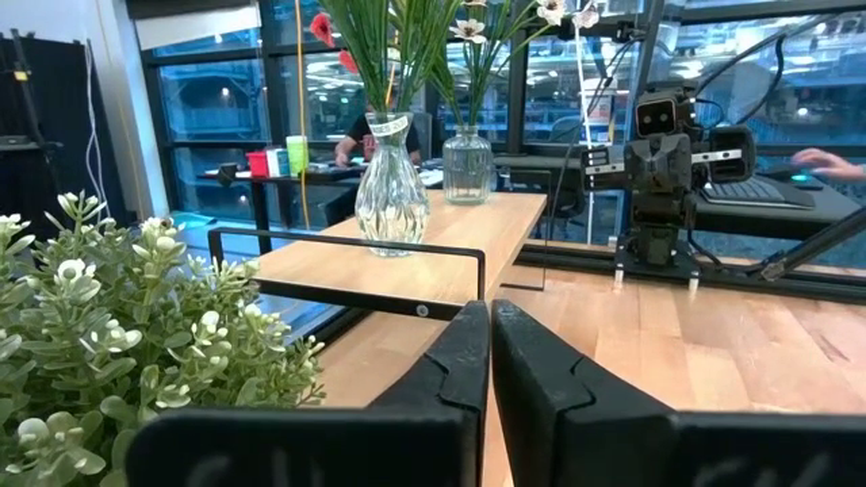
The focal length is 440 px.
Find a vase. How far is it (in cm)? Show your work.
Pixel: (393, 204)
Edge pixels: (393, 114), (393, 241)
Size in the image = 241 − 114 = 127 px
Actual size ≈ 9.8 cm
Distance = focal length × actual size ÷ size in the image = 440 × 9.8 ÷ 127 = 34.0 cm
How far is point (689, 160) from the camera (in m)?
0.502
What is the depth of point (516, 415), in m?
0.081
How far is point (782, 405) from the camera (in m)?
0.405
